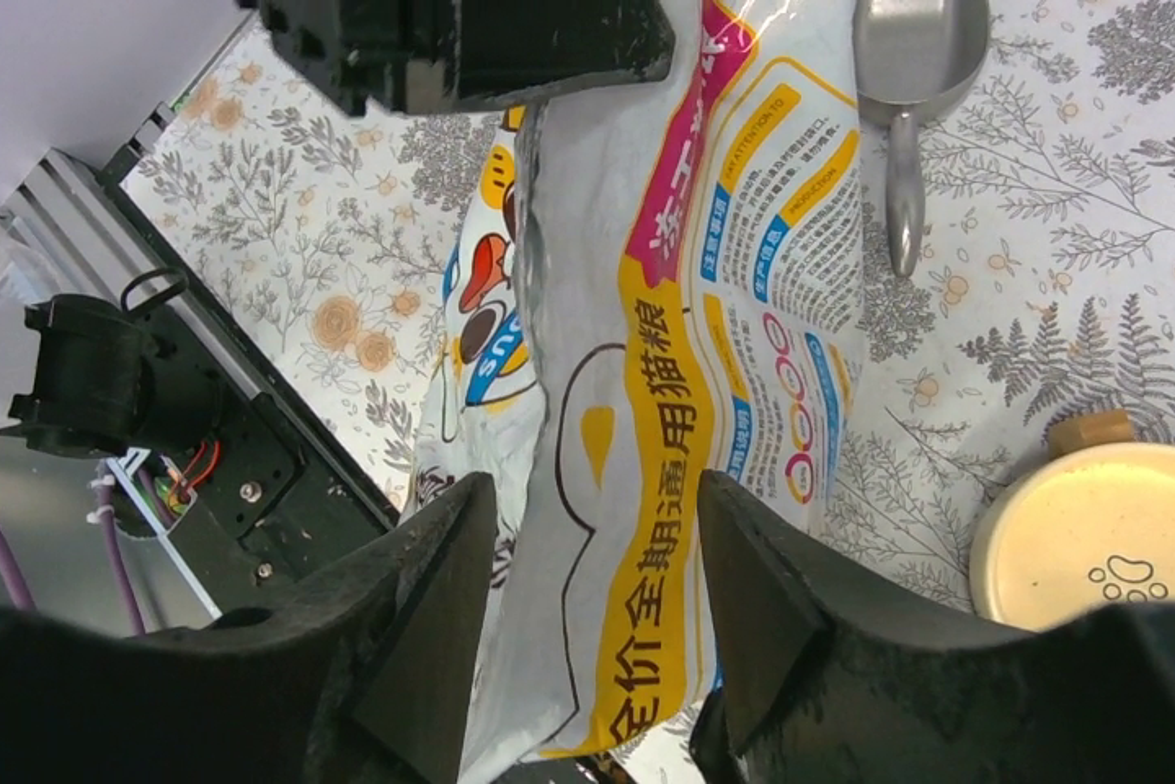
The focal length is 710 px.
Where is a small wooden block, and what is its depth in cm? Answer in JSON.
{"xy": [1084, 432], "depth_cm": 32.1}
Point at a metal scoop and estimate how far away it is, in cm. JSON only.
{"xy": [916, 36], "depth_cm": 42.4}
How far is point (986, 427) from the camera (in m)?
0.375
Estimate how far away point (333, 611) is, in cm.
7.5
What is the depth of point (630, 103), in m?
0.193
